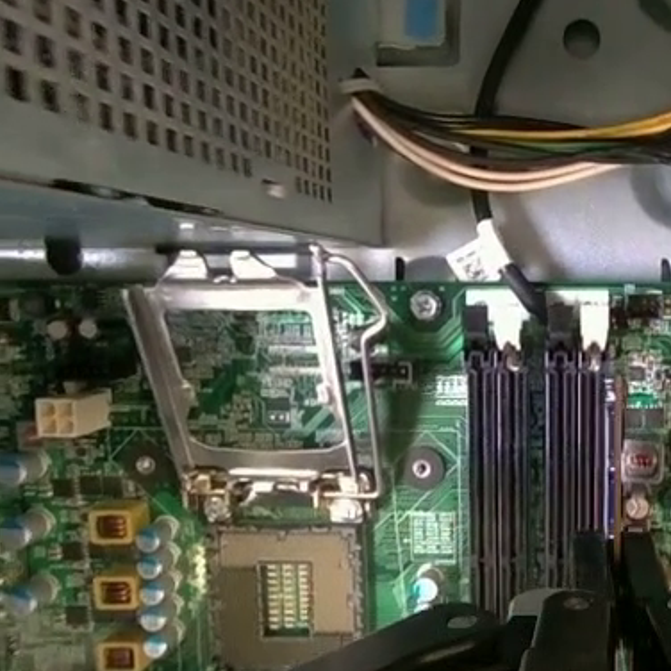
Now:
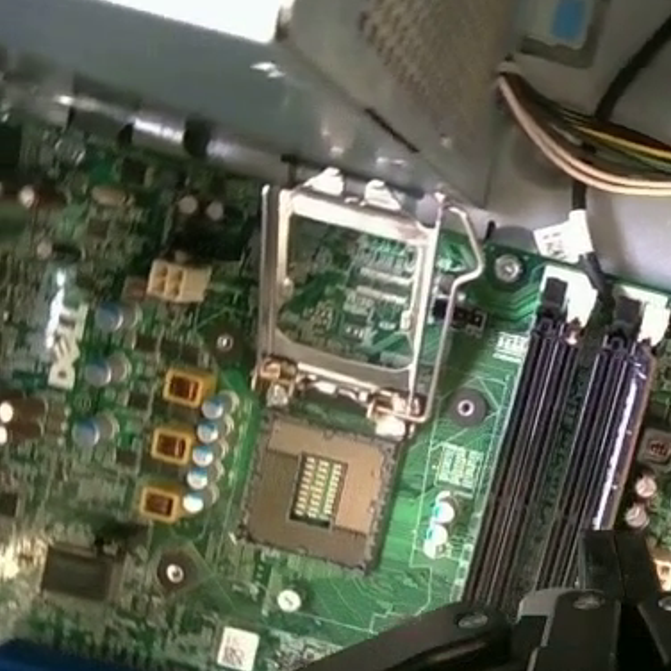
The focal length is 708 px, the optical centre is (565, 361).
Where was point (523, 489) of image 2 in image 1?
[506, 542]
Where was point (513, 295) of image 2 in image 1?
[438, 333]
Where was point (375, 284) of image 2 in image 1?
[288, 360]
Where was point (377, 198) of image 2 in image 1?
[247, 271]
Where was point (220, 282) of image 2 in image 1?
[123, 402]
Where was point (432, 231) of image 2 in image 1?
[316, 289]
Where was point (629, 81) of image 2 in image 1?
[504, 65]
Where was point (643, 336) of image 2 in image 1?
[587, 342]
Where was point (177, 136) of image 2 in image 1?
[40, 256]
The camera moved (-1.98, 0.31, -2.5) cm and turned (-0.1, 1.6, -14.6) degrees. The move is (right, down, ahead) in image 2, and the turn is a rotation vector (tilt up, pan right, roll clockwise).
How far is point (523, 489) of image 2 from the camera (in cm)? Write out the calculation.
Same point in image 1: (506, 542)
Lens distortion: small
With the camera's turn undone = (506, 542) rotated by (0.1, -1.6, 14.6) degrees = (443, 518)
Parallax in x = 443 - 523 = -80 px
Pixels from centre = 443 - 565 = -122 px
Depth = (focal length * move right - pixels from centre * move ahead) / parallax = (708 * (-1.98) - (-122) * (-2.5)) / (-80) = (-1401.84 - 305) / (-80) = -1706.84 / (-80) = 21.3 cm
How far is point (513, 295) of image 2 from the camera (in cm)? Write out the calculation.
Same point in image 1: (438, 333)
Lens distortion: small
With the camera's turn undone = (438, 333) rotated by (0.1, -1.6, 14.6) degrees = (429, 298)
Parallax in x = 429 - 513 = -84 px
Pixels from centre = 429 - 565 = -136 px
Depth = (focal length * move right - pixels from centre * move ahead) / parallax = (708 * (-1.98) - (-136) * (-2.5)) / (-84) = (-1401.84 - 340) / (-84) = -1741.84 / (-84) = 20.7 cm
